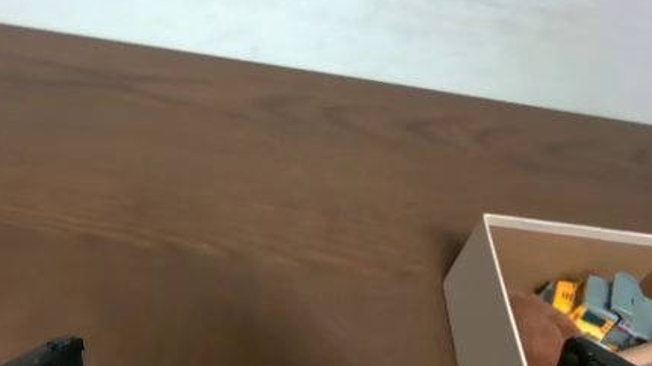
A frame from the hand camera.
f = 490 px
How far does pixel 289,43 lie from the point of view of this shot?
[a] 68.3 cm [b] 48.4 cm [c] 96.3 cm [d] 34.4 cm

[a]

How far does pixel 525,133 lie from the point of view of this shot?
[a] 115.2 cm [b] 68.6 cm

[b]

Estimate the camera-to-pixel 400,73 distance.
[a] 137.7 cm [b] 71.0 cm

[b]

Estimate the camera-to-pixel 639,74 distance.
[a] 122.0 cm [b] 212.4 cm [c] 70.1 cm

[c]

